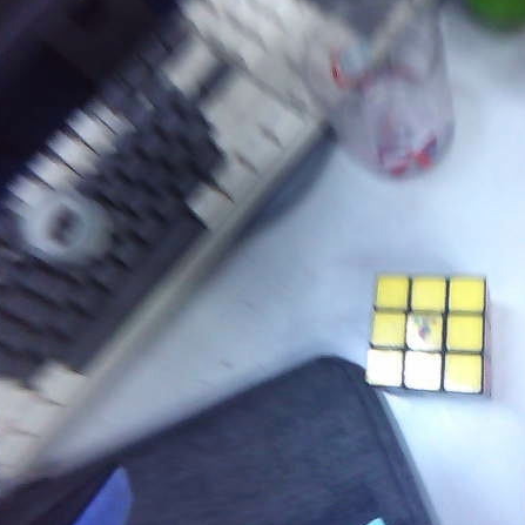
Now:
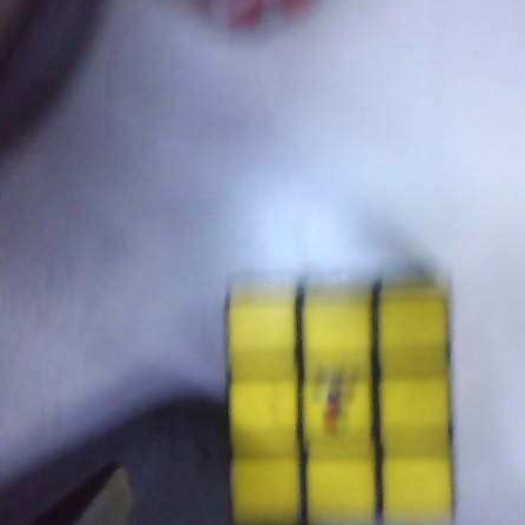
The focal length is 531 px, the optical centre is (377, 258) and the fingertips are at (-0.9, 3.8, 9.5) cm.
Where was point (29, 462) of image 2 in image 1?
[240, 388]
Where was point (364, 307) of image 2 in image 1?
[442, 282]
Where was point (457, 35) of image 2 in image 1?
[509, 178]
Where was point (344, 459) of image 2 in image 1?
[426, 352]
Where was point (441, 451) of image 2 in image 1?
[477, 351]
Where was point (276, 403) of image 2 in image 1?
[396, 323]
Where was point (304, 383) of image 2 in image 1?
[410, 314]
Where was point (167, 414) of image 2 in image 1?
[328, 359]
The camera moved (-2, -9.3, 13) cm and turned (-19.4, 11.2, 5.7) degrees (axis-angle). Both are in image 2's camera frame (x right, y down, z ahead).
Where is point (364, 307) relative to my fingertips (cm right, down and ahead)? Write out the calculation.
Same point in image 1: (442, 282)
Lens distortion: small
With the camera's turn undone = (442, 282) rotated by (19.4, -11.2, -5.7) degrees = (330, 96)
Parallax in y = 96 - 307 = -211 px
Pixels from centre = 96 - 258 = -162 px
Depth = (focal length * move down - pixels from centre * move ahead) / parallax = (531 * (-9.3) - (-162) * 13) / (-211) = (-4938.3 - (-2106)) / (-211) = -2832.3 / (-211) = 13.4 cm
Right of the camera = (x - centre x) * depth / focal length = (364 - 377) * 13.4 / 531 = -0.3 cm
Down from the camera = (y - centre y) * depth / focal length = (307 - 258) * 13.4 / 531 = 1.2 cm
From the fingertips = (right, down, depth) - fingertips = (-0.3, 1.2, 13.4) - (-0.9, 3.8, 9.5) = (0.6, -2.6, 3.9) cm
Is that point where the fingertips would close? no
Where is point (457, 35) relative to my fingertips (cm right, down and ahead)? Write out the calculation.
Same point in image 1: (509, 178)
Lens distortion: small
With the camera's turn undone = (509, 178) rotated by (19.4, -11.2, -5.7) degrees = (392, -28)
Parallax in x = 392 - 457 = -65 px
Pixels from centre = 392 - 377 = 15 px
Depth = (focal length * move right - pixels from centre * move ahead) / parallax = (531 * (-2) - 15 * 13) / (-65) = (-1062 - 195) / (-65) = -1257 / (-65) = 19.3 cm
Right of the camera = (x - centre x) * depth / focal length = (457 - 377) * 19.3 / 531 = 2.9 cm
Down from the camera = (y - centre y) * depth / focal length = (35 - 258) * 19.3 / 531 = -8.1 cm
From the fingertips = (right, down, depth) - fingertips = (2.9, -8.1, 19.3) - (-0.9, 3.8, 9.5) = (3.8, -11.9, 9.8) cm
Is that point where the fingertips would close? no
